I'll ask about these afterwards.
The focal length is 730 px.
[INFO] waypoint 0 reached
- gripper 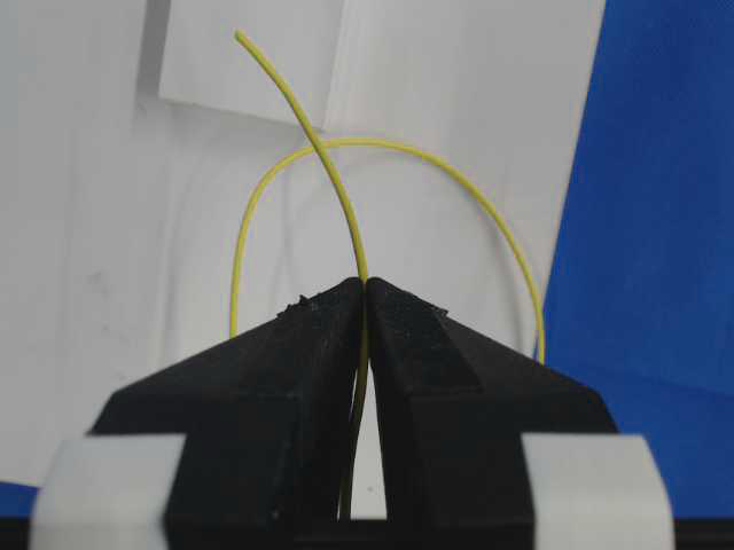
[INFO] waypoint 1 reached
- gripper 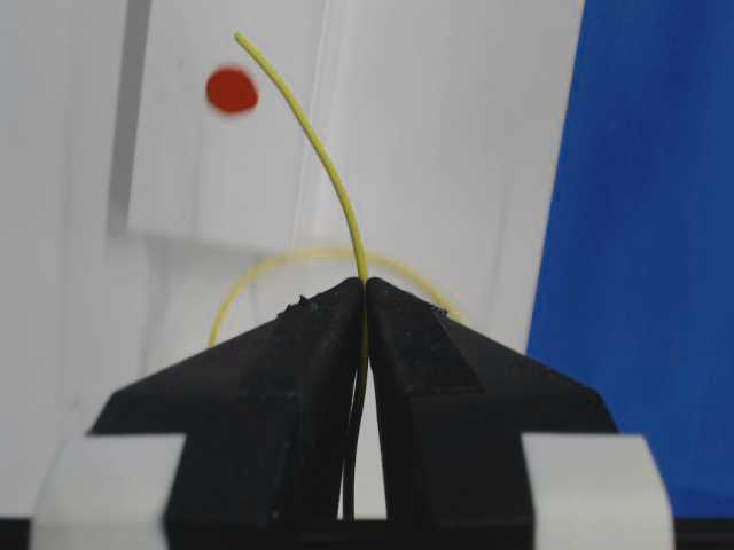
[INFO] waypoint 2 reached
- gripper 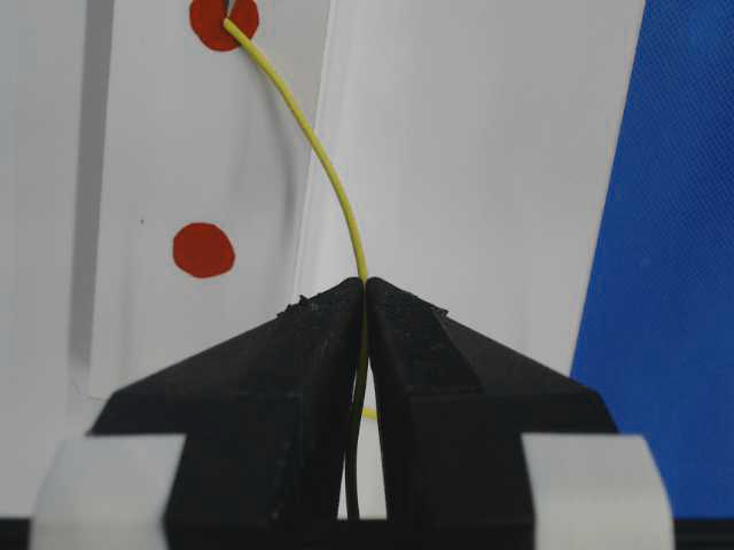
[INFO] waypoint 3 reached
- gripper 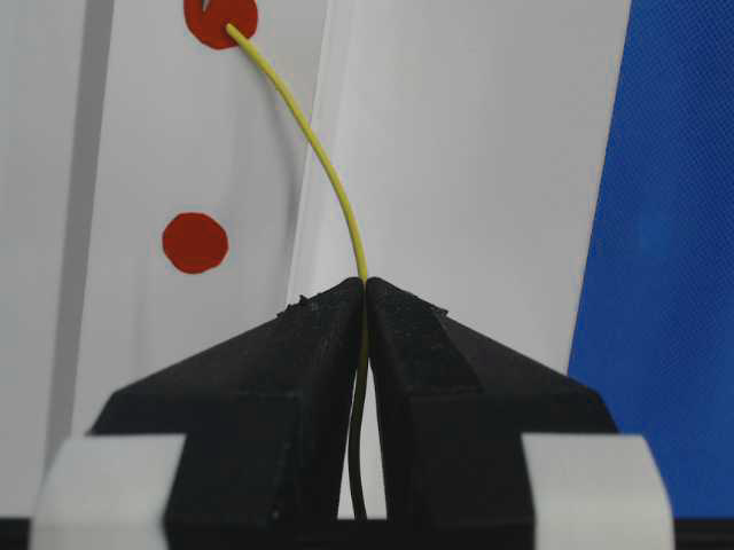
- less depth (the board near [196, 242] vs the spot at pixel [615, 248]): The board near [196, 242]
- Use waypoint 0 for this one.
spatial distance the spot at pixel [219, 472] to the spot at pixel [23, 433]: 233 mm
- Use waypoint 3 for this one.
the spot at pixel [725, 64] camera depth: 212 mm
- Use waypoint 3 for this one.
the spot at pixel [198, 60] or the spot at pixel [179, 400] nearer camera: The spot at pixel [179, 400]
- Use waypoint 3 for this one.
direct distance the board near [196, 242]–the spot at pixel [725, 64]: 160 mm
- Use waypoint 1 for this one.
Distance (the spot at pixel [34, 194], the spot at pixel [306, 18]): 112 mm
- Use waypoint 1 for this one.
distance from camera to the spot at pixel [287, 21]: 232 mm
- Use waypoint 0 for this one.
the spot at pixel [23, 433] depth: 268 mm
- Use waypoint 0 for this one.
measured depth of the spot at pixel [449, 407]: 76 mm
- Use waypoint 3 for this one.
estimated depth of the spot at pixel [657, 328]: 226 mm
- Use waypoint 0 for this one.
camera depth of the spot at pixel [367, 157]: 257 mm
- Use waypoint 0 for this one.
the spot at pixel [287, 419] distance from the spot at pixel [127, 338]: 205 mm
